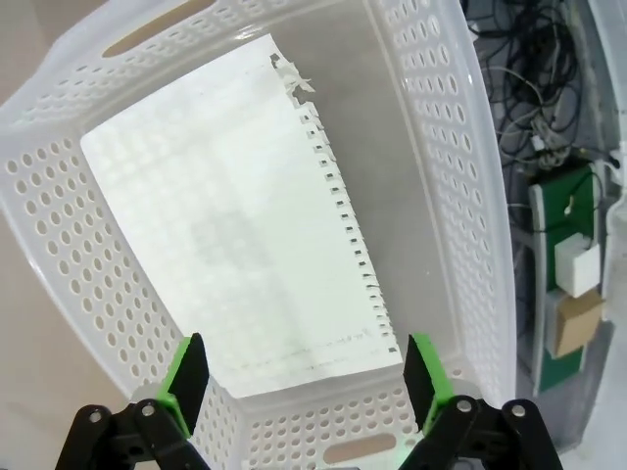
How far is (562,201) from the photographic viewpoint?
0.945m

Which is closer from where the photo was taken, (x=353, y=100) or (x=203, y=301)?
(x=353, y=100)

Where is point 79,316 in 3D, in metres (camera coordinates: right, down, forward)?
(-0.120, 0.037, 0.153)

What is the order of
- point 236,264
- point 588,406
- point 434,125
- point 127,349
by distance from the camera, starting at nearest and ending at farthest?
point 434,125 < point 127,349 < point 236,264 < point 588,406

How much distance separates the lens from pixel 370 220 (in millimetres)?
207

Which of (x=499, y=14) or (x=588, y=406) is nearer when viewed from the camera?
(x=499, y=14)

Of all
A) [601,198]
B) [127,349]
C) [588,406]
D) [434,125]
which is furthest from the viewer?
[588,406]

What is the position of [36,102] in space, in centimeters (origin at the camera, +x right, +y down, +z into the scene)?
(-12.4, -6.3, 11.5)

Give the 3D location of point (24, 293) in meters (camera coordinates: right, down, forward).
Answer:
(-0.247, 0.042, 0.229)

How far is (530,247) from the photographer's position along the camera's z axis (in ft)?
3.616

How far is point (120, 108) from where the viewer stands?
0.571ft

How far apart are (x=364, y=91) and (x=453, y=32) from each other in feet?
0.261

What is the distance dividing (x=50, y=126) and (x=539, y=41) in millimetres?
1247

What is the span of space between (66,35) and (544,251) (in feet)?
4.124

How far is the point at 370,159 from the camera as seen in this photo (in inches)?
7.54

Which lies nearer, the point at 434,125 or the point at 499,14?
the point at 434,125

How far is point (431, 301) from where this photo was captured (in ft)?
0.762

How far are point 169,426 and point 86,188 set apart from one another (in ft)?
0.532

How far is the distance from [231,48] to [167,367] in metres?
0.197

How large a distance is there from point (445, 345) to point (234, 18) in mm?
251

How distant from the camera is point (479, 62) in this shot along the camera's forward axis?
0.897 m

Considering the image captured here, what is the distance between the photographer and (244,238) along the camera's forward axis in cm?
20.9

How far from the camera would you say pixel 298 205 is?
0.201m
